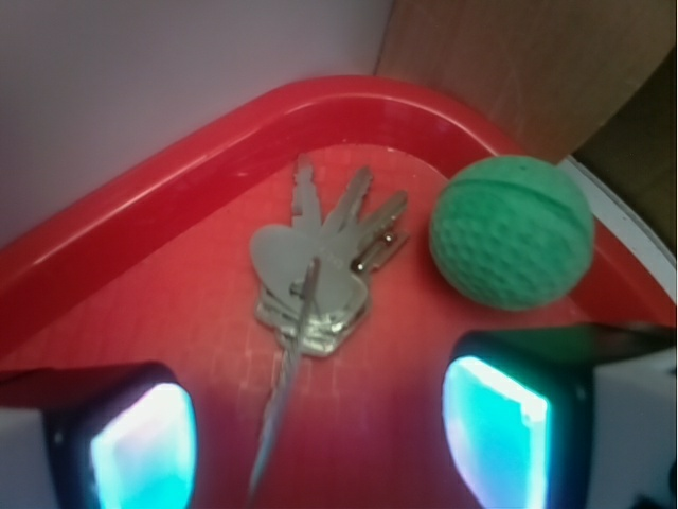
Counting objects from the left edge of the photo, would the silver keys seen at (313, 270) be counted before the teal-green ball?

Yes

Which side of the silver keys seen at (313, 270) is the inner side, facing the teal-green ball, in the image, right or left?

Right

